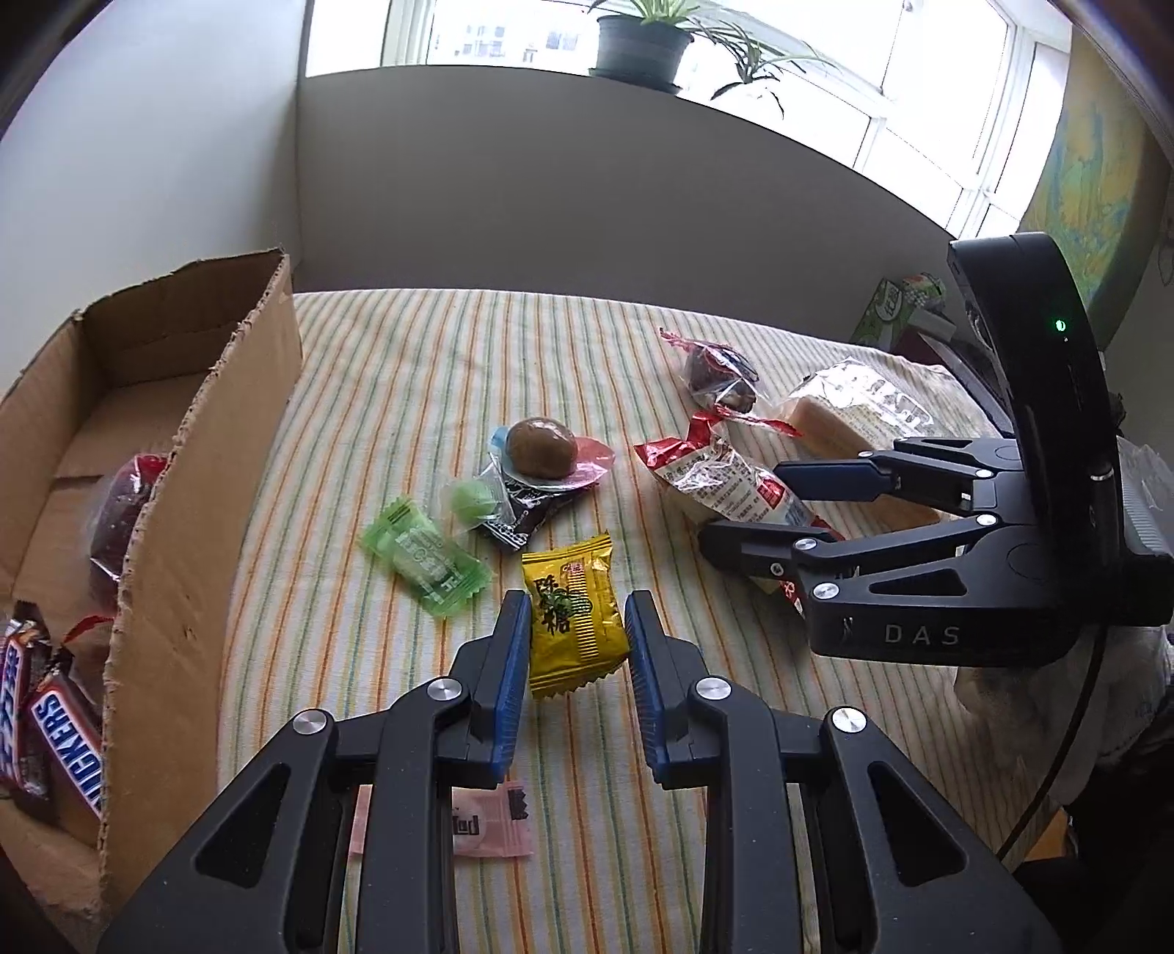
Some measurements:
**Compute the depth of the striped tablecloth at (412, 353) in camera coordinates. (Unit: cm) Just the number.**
21.7

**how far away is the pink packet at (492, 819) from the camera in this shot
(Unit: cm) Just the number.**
9.3

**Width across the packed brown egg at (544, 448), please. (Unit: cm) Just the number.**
2.7

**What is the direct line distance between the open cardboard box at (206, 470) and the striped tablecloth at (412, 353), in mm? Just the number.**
138

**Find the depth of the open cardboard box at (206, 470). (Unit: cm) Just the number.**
9.6

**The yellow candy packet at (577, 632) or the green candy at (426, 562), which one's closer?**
yellow candy packet

